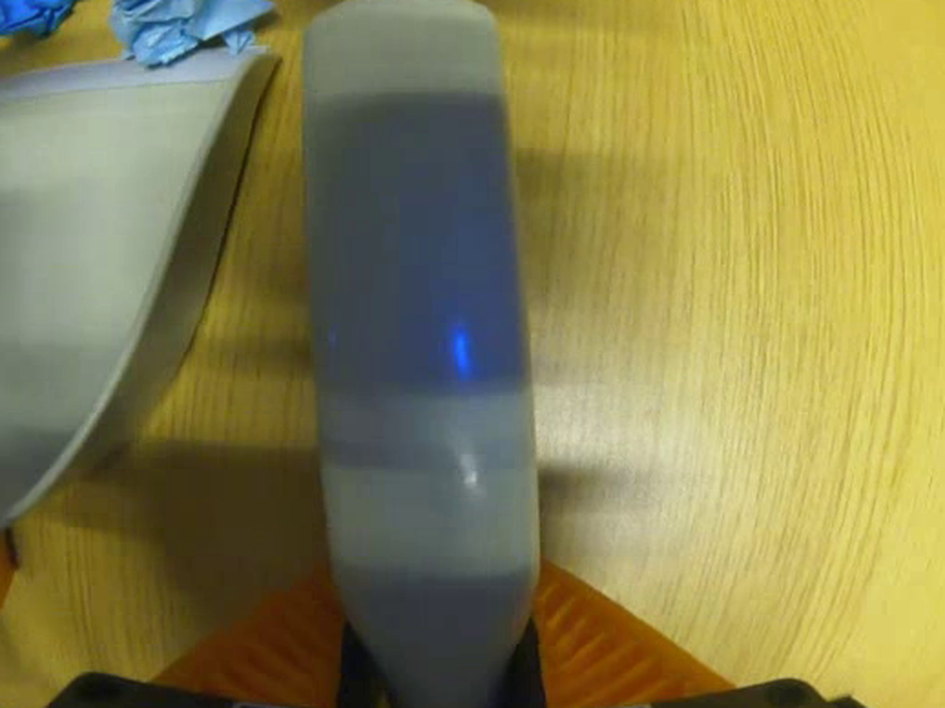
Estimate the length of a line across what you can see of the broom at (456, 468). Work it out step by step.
Actual size ≈ 3.4 cm
Edges: (321, 479), (536, 463)
Size in pixels = √((536 - 321)² + (479 - 463)²) = 216 px
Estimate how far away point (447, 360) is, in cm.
8.4
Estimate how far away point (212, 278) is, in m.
0.15
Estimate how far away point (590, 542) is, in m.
0.14
